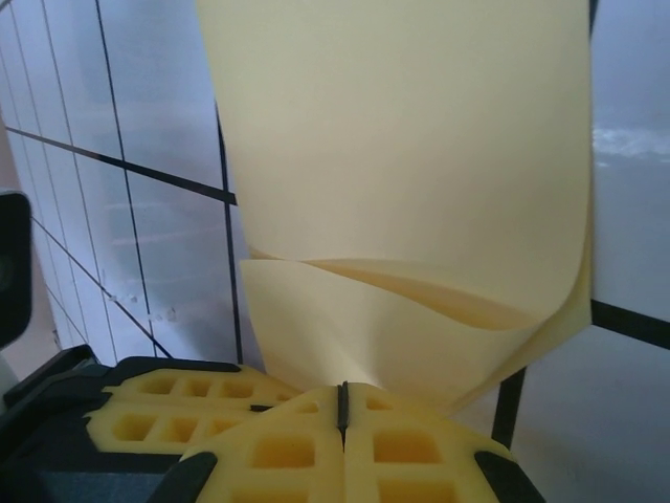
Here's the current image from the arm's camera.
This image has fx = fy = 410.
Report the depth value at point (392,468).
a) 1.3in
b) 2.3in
b
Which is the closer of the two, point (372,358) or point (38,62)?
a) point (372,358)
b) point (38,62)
a
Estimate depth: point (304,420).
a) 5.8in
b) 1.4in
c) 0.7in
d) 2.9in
d
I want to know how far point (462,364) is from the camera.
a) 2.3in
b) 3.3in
b
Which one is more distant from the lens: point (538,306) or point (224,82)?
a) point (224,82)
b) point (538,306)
a
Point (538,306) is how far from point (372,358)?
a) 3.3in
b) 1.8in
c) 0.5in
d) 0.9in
b
